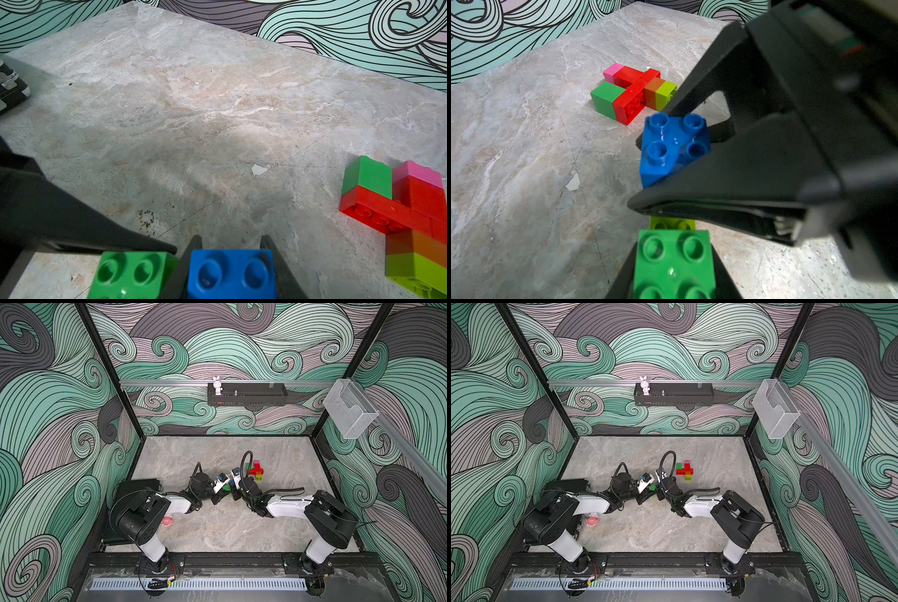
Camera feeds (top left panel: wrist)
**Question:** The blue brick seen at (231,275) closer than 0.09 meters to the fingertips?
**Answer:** Yes.

